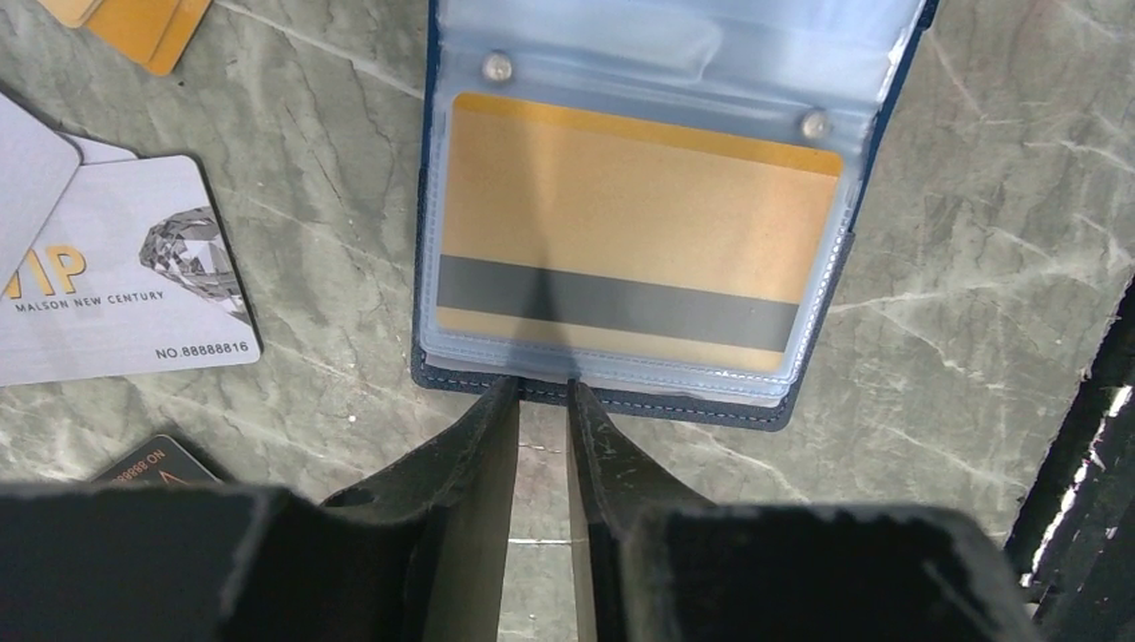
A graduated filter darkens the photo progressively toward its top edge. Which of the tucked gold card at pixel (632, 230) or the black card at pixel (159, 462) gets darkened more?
the tucked gold card

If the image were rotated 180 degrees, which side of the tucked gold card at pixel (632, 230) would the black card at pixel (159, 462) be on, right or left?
right

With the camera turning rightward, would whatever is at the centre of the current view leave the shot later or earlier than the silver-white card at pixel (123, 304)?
later

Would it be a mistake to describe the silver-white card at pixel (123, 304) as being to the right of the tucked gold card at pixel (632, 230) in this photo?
yes

